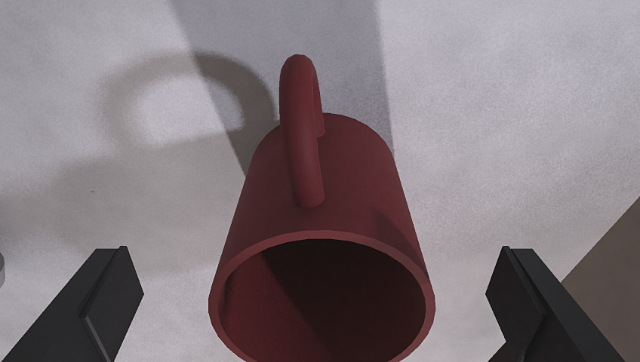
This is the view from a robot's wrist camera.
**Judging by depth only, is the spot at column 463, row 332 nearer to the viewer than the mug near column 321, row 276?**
nope

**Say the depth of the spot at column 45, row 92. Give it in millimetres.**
172 millimetres

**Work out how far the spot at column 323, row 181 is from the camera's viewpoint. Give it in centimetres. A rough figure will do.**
13 centimetres

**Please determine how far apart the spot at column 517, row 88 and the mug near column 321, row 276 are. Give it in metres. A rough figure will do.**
0.12 metres

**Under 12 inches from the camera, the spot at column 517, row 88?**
yep

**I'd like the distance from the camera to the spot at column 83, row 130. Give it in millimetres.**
181 millimetres

